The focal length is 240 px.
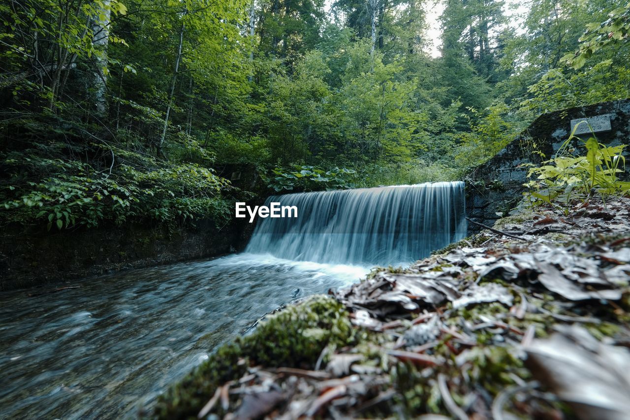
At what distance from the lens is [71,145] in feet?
14.7

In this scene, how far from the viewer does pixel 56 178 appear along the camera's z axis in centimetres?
366

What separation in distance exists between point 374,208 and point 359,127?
6511mm

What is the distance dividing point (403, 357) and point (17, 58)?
785 cm

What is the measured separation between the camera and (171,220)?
555cm

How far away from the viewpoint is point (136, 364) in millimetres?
1894

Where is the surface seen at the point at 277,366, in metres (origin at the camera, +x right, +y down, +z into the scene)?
(-0.10, 0.42, 0.65)

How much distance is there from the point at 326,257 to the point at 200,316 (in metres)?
3.27

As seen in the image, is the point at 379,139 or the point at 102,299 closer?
the point at 102,299

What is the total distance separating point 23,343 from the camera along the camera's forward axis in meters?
2.24

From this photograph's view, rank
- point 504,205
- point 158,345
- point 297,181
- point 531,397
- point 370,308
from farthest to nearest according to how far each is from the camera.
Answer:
point 297,181 > point 504,205 > point 158,345 > point 370,308 > point 531,397

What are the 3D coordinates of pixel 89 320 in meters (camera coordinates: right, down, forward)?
(-2.48, 1.22, 2.67)

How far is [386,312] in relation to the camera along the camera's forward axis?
882 mm

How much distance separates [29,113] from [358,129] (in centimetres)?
955

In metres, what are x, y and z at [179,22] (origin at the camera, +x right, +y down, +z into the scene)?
(-3.90, -5.40, 6.97)

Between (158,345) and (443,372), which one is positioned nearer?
(443,372)

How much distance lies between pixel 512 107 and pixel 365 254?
28.0 ft

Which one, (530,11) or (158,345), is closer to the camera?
(158,345)

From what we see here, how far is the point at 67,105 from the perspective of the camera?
4.59 meters

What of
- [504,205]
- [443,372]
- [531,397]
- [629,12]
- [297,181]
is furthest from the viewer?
[297,181]

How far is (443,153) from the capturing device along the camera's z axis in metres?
14.4

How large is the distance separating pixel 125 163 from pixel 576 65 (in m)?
7.31

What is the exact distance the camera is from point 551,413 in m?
0.39
